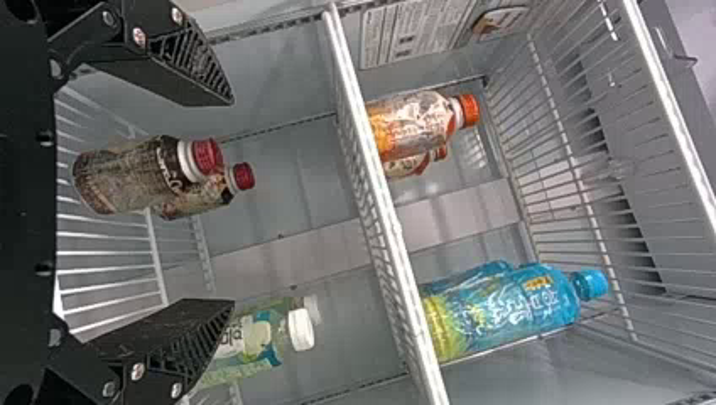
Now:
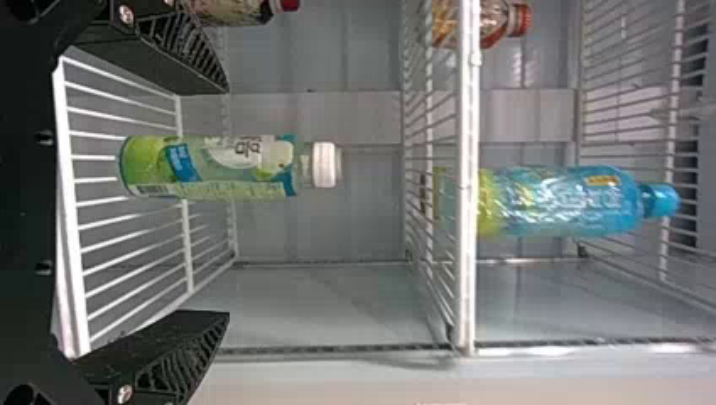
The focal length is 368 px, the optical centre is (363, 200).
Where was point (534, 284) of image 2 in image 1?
[526, 371]
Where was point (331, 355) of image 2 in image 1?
out of view
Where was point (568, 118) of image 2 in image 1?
[510, 203]
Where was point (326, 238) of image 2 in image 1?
[326, 370]
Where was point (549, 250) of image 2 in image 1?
hidden
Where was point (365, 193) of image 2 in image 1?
[351, 316]
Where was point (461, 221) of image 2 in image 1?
[424, 363]
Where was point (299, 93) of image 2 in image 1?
[272, 241]
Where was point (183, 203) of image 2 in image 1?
hidden
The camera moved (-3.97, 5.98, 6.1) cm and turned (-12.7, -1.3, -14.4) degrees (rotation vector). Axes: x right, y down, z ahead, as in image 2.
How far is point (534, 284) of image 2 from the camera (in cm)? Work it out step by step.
Same point in image 1: (526, 371)
Lens distortion: small
Corrected for the turn = (526, 371) rotated by (12.7, 1.3, 14.4) degrees = (487, 314)
Shift in x = 487 - 534 = -47 px
Pixels from centre = 487 - 363 = 124 px
Depth = (focal length * move right - pixels from centre * move ahead) / shift = (368 * (-3.97) - 124 * 6.1) / (-47) = (-1460.96 - 756.4) / (-47) = -2217.36 / (-47) = 47.2 cm
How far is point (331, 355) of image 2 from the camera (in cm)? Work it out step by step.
Same point in image 1: out of view, so can't triangulate
Depth by eye: about 30.9 cm
